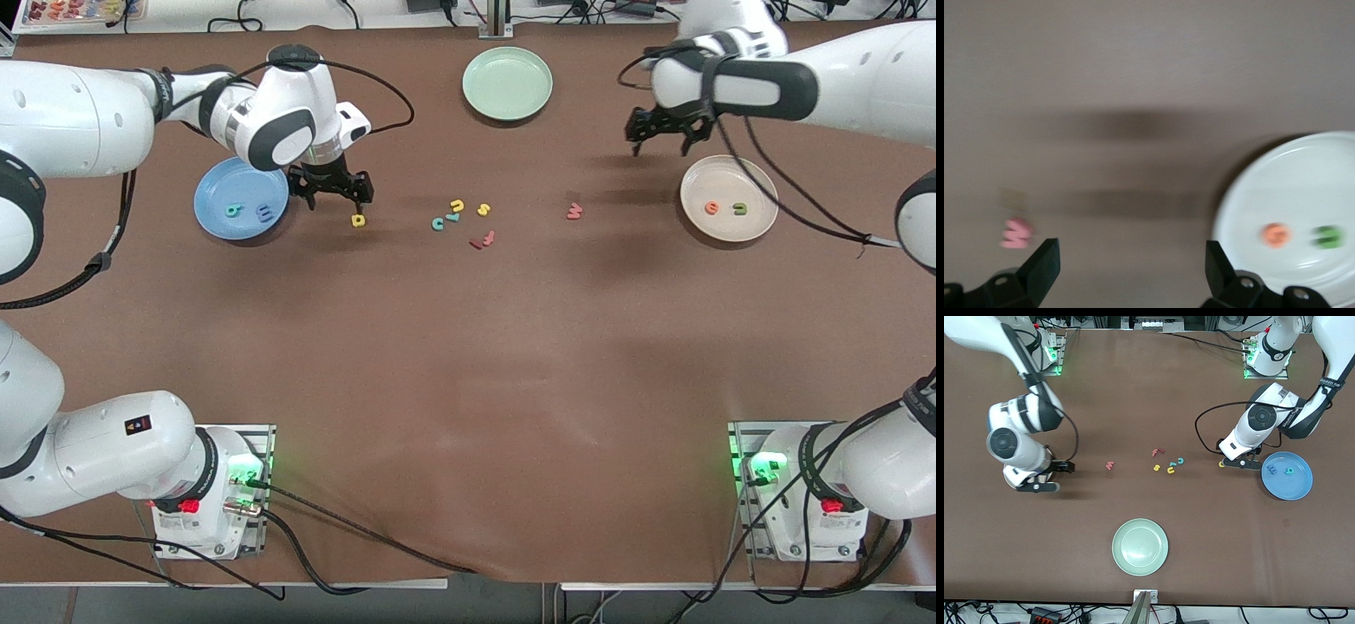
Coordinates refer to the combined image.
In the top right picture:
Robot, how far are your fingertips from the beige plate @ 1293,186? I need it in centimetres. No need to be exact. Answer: 18 centimetres
